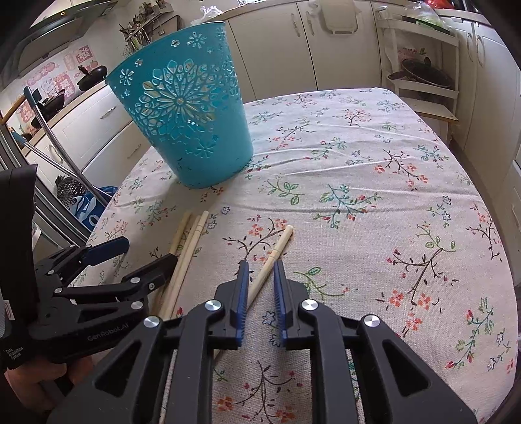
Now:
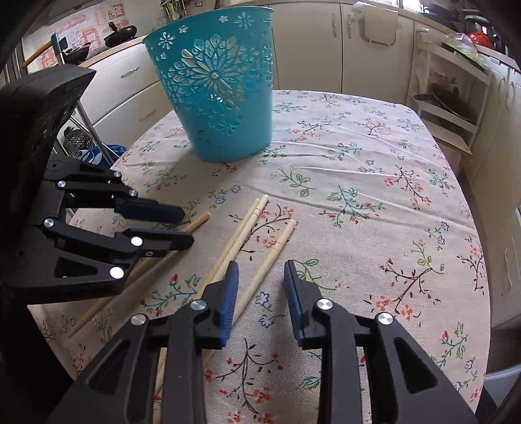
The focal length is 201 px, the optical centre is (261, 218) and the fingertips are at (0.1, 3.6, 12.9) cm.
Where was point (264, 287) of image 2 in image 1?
[268, 306]
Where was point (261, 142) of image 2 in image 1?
[242, 157]
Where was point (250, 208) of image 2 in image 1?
[243, 228]
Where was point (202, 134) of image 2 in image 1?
[181, 162]
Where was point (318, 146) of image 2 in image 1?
[301, 149]
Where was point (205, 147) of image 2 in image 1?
[188, 174]
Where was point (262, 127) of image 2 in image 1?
[240, 142]
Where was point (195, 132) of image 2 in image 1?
[175, 161]
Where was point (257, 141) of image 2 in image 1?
[238, 158]
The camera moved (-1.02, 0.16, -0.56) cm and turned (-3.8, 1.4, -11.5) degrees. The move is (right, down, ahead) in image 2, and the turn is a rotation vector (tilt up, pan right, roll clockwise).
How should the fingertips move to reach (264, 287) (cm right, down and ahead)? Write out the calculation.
In image 1: (268, 306)
Lens distortion: small
With the camera's turn undone = (268, 306) rotated by (3.8, -1.4, 11.5) degrees = (247, 290)
Shift in x = 247 − 264 = -17 px
Pixels from centre = 247 − 261 = -14 px
Depth = (focal length × move right − pixels from centre × move ahead) / shift = (201 × (-1.02) − (-14) × (-0.56)) / (-17) = (-205.02 − 7.84) / (-17) = -212.86 / (-17) = 12.5 cm
Right of the camera ≈ 0.1 cm
Down from the camera ≈ 4.5 cm
From the fingertips = (right, down, depth) − fingertips = (0.1, 4.5, 12.5) − (0.1, 3.6, 12.9) = (0.0, 0.9, -0.4) cm
If I closed now, would that point be between the fingertips? yes
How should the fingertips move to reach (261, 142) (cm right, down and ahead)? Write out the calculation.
In image 1: (242, 157)
Lens distortion: small
With the camera's turn undone = (242, 157) rotated by (3.8, -1.4, 11.5) degrees = (251, 139)
Shift in x = 251 − 261 = -10 px
Pixels from centre = 251 − 261 = -10 px
Depth = (focal length × move right − pixels from centre × move ahead) / shift = (201 × (-1.02) − (-10) × (-0.56)) / (-10) = (-205.02 − 5.6) / (-10) = -210.62 / (-10) = 21.1 cm
Right of the camera ≈ -0.1 cm
Down from the camera ≈ -8.5 cm
From the fingertips = (right, down, depth) − fingertips = (-0.1, -8.5, 21.1) − (0.1, 3.6, 12.9) = (-0.2, -12.1, 8.2) cm
If I closed now, would that point be between the fingertips? no
